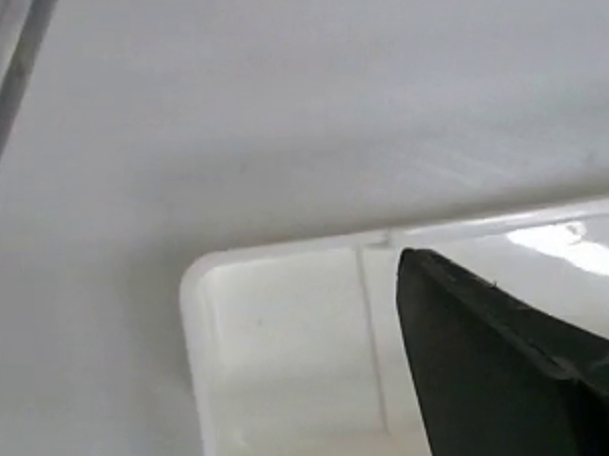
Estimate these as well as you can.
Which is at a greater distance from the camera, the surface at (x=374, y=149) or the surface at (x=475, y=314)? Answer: The surface at (x=374, y=149).
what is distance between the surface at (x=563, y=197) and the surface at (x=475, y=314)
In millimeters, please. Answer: 278 mm.
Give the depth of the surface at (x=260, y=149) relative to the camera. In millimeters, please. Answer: 354 mm.
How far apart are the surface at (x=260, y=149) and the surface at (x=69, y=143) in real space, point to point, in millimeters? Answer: 86 mm.
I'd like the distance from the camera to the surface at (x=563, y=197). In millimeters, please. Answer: 373 mm.
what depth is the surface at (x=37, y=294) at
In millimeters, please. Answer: 340 mm.
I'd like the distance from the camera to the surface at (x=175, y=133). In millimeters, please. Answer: 349 mm.
